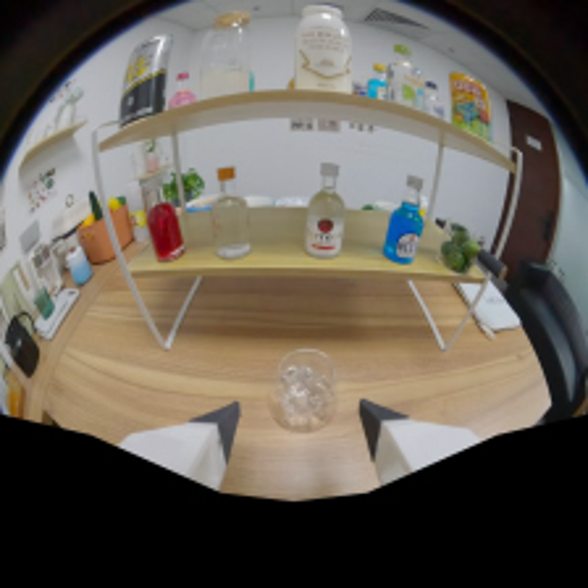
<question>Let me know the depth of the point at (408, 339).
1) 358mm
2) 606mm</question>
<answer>1</answer>
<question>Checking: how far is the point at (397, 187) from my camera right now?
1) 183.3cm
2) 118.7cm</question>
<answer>1</answer>
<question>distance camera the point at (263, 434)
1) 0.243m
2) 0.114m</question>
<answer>1</answer>
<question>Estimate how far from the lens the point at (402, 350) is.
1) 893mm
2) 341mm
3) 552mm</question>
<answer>2</answer>
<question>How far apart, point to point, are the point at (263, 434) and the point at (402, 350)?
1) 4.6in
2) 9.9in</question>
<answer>2</answer>
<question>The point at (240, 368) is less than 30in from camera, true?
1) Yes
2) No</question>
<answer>1</answer>
